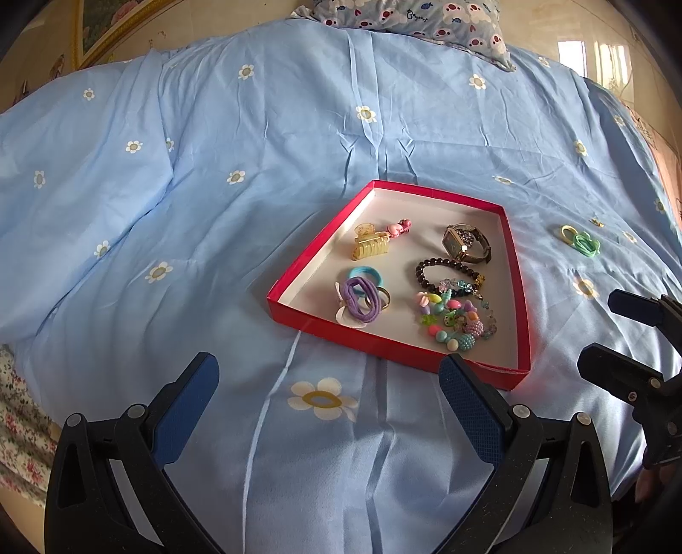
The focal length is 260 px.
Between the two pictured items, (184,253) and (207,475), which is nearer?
(207,475)

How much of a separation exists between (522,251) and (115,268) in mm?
646

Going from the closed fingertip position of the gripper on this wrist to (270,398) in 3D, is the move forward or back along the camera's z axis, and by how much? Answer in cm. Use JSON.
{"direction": "forward", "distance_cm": 3.2}

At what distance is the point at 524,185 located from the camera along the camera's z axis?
40.7 centimetres

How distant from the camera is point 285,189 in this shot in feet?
1.600

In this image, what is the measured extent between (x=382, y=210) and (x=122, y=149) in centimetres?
69.3

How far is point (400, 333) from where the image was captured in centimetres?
20.5

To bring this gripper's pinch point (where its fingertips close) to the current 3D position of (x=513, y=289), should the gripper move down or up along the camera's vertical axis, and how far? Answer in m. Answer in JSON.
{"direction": "up", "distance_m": 0.026}

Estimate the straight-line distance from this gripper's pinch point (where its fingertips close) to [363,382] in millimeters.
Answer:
66

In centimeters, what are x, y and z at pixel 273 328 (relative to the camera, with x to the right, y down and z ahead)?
(-4.7, 4.1, 21.6)

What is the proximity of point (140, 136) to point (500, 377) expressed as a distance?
88.3cm

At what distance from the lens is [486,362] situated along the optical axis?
171 mm

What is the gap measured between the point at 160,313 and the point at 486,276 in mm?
375

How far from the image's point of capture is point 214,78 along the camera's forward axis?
49.5 cm

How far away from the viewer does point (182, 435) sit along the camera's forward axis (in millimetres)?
65

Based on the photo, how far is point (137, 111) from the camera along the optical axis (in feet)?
1.615

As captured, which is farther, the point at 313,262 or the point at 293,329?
the point at 313,262

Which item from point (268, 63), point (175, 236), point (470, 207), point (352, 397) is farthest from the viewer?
point (268, 63)

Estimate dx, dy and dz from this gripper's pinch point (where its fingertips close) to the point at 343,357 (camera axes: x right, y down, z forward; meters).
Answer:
(0.011, 0.024, 0.064)

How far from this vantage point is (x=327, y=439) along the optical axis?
130 millimetres

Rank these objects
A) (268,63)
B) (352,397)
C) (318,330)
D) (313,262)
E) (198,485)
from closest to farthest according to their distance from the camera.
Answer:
(198,485), (352,397), (318,330), (313,262), (268,63)

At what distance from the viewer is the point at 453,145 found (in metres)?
0.485

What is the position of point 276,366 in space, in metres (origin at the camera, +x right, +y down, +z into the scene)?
(-0.040, 0.065, 0.189)

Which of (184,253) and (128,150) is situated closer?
(184,253)

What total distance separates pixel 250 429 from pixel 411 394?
109mm

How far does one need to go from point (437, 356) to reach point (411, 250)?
158 millimetres

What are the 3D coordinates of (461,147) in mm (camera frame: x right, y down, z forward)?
(297, -297, 481)
